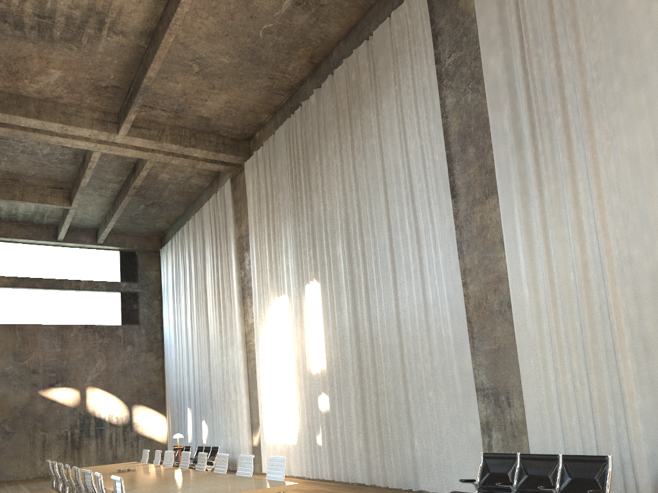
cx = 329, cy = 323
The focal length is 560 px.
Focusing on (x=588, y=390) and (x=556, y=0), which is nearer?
(x=588, y=390)

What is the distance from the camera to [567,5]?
7.23m

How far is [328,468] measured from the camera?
475 inches

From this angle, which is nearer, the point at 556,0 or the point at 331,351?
the point at 556,0

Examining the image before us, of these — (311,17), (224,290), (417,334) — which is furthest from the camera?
(224,290)

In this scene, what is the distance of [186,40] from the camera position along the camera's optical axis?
38.4ft

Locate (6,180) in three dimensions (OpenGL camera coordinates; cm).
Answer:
(-994, 441, -1742)

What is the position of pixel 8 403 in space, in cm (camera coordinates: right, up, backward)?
(-1143, -288, -2015)

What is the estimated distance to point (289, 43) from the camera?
12.1m

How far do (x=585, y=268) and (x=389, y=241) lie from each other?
397 cm

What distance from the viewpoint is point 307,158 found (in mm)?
13000

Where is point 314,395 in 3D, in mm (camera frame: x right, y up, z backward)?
(-321, -1622, -12539)

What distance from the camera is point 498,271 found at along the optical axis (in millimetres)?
8395

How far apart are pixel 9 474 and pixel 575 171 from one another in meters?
20.4

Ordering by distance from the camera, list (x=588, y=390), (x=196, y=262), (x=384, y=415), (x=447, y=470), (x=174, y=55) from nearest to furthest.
(x=588, y=390), (x=447, y=470), (x=384, y=415), (x=174, y=55), (x=196, y=262)

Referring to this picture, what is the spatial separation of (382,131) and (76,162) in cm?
1045

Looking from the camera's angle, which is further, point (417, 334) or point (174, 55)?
point (174, 55)

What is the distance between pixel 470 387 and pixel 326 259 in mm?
4847

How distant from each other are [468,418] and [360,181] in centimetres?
515

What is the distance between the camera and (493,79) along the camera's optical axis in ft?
27.3

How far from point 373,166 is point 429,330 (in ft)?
11.5

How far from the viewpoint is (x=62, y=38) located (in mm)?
11361

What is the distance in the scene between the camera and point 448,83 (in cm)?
934
